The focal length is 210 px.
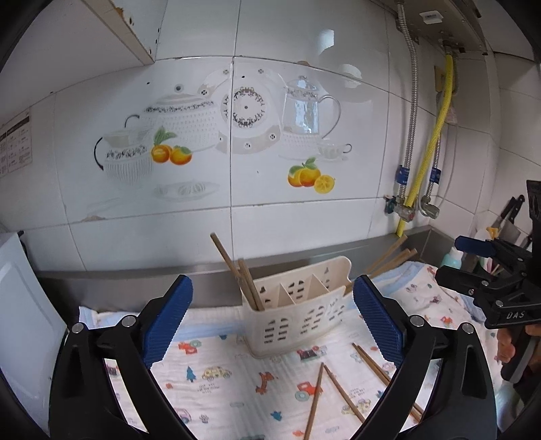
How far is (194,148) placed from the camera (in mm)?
289

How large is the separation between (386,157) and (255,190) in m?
0.306

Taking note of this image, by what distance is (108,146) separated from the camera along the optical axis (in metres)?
0.236

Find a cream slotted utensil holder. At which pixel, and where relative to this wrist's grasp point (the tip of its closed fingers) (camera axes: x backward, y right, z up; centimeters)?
[298,310], offset (-13.8, 3.5, -9.2)

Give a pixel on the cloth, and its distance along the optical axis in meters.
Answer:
(220,372), 0.270 meters

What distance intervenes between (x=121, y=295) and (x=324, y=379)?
1.342ft

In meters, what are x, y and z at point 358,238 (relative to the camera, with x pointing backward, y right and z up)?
(-0.481, 0.211, -0.047)

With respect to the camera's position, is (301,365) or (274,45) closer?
(274,45)

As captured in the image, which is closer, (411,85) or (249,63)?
(249,63)

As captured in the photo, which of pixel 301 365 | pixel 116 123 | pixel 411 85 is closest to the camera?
pixel 116 123

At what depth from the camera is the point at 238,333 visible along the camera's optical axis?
354 millimetres

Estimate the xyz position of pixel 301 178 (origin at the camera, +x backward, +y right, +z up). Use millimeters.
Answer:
(-367, 52, 72)

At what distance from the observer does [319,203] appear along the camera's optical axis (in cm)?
40.2

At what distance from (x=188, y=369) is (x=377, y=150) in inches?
22.25

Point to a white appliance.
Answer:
[20,305]

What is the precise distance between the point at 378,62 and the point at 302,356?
605mm

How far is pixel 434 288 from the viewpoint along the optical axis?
0.444 m

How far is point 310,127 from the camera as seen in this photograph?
0.332 metres

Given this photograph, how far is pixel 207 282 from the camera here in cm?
36.0

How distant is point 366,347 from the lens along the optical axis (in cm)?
31.9
